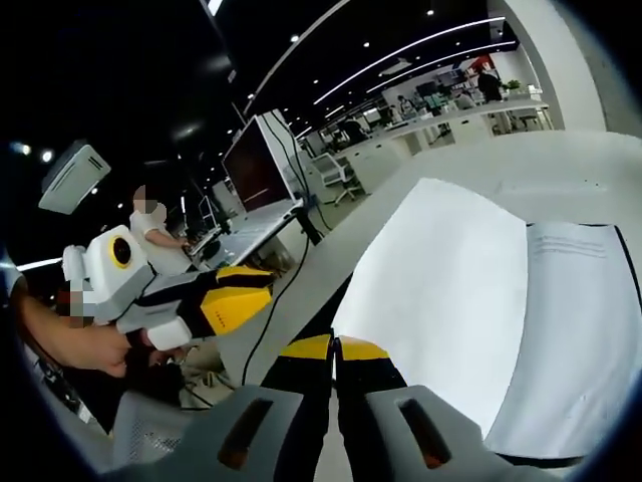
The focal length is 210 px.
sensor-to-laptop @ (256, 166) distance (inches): 20.1
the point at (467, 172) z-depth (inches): 19.1
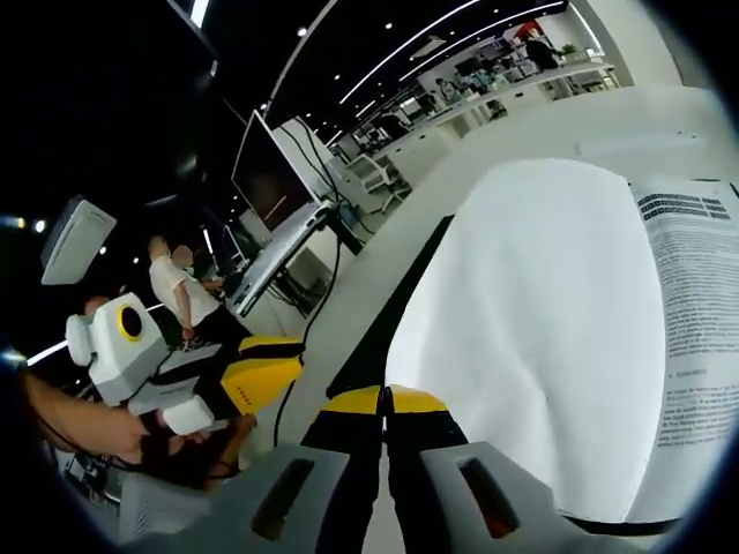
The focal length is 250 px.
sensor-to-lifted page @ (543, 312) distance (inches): 6.0
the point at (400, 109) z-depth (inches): 175.4
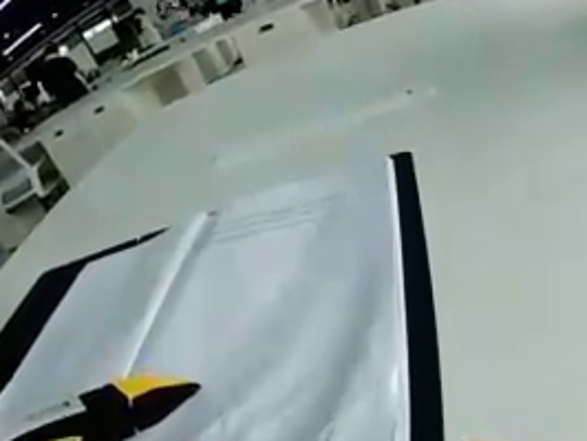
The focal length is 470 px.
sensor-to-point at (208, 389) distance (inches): 9.8
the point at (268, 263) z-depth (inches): 13.1
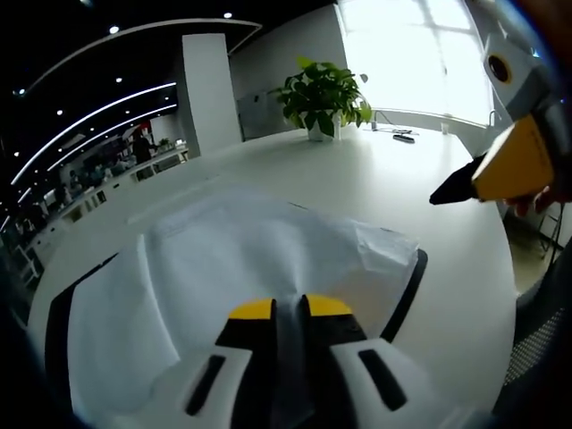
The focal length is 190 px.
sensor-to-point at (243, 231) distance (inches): 7.9
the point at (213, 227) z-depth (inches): 8.5
